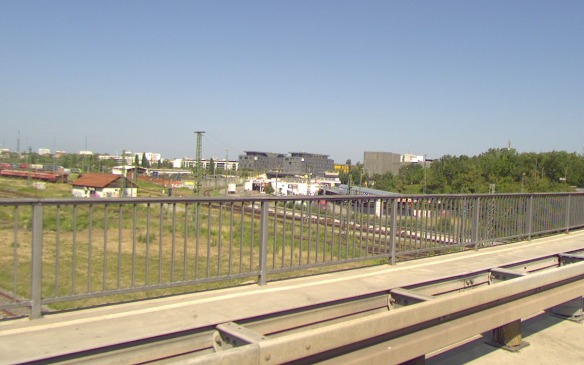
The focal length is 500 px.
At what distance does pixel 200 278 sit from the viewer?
142 ft

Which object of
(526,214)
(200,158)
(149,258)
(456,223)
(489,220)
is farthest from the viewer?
(200,158)

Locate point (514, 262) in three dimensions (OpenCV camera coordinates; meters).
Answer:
(3.51, 1.22, 7.77)

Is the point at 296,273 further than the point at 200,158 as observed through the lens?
No

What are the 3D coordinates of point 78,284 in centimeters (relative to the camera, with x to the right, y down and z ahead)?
(-1641, 755, 3921)

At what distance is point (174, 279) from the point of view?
42.6 metres

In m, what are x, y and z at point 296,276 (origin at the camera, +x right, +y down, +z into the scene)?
(0.45, 8.09, 45.05)

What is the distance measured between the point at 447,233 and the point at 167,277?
38461mm

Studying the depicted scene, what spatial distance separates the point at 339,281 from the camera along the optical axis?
144 feet

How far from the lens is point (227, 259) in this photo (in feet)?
171

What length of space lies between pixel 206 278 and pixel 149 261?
388 inches

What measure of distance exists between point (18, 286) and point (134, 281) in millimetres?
8522

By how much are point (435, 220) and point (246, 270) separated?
40.5m

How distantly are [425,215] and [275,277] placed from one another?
122 ft

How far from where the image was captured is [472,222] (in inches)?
343

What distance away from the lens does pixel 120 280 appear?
4116 cm

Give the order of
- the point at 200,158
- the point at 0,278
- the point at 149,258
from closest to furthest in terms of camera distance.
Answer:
the point at 0,278
the point at 149,258
the point at 200,158

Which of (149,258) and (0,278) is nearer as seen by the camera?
(0,278)

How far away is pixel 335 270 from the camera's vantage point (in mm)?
47691

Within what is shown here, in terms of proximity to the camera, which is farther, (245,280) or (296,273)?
(296,273)

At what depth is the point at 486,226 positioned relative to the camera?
9.10 metres

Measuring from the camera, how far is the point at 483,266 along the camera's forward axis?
24.1 ft

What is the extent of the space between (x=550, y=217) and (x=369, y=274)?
36899 mm
